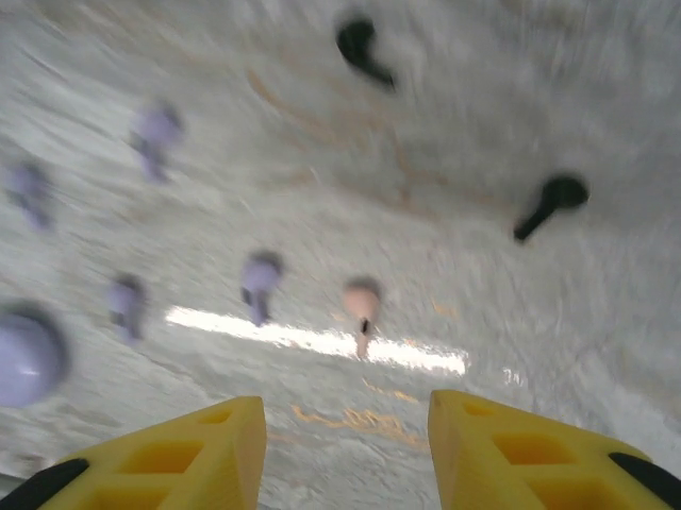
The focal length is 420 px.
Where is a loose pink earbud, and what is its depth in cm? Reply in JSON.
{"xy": [363, 303], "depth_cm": 18.9}
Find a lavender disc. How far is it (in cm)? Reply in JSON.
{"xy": [27, 356], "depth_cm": 21.5}
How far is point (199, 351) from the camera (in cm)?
21.0
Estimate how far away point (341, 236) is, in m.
0.186
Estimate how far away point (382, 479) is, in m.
0.208
